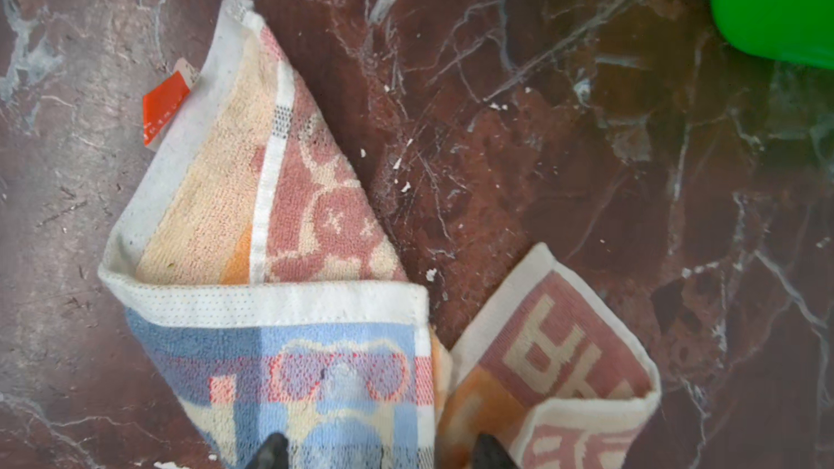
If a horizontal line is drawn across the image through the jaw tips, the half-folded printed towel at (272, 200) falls above it.
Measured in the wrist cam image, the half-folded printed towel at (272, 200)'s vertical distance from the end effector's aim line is 32 millimetres up.
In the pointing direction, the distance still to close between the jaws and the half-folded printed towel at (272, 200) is 78 millimetres.
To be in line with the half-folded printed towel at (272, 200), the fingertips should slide 39 millimetres left.
